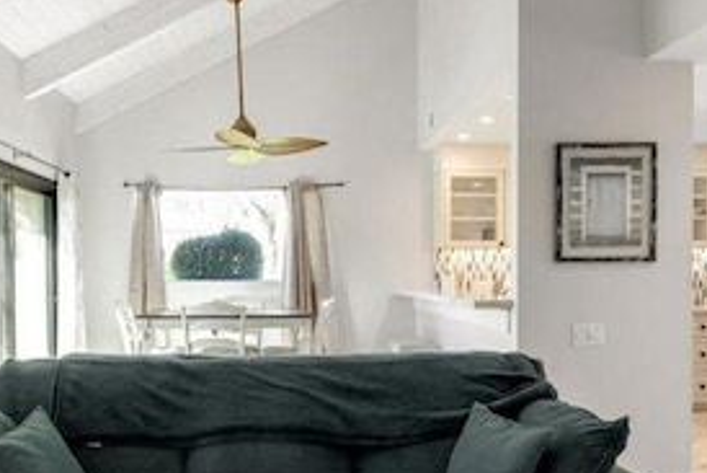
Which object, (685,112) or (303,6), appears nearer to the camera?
(685,112)

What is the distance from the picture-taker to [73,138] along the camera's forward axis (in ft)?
28.5

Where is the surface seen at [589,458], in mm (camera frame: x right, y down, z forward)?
(613, 581, 2487)

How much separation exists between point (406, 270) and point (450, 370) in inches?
222

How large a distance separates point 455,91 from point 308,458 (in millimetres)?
4516

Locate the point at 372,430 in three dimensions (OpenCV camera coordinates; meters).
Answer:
(0.06, 0.63, 3.05)

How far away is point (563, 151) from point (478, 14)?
5.07ft

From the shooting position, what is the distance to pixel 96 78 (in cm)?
811

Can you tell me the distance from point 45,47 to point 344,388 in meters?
4.71

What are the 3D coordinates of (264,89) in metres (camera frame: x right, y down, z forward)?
(-0.85, -1.37, 8.95)

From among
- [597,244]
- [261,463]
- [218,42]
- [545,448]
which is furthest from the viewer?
[218,42]

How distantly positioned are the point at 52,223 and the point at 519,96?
4.73m

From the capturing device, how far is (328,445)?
3058mm

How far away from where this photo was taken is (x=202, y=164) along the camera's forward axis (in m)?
8.90

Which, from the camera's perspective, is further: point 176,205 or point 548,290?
point 176,205

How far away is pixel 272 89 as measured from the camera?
8956 mm

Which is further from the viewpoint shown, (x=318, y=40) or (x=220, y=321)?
(x=318, y=40)

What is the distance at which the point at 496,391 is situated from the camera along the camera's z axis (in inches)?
125

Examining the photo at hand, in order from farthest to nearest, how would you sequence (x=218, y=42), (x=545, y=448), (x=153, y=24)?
1. (x=218, y=42)
2. (x=153, y=24)
3. (x=545, y=448)

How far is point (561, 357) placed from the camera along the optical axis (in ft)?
16.6

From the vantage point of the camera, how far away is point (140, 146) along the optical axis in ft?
29.2

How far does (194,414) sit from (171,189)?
20.1 feet

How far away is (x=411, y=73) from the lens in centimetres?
904
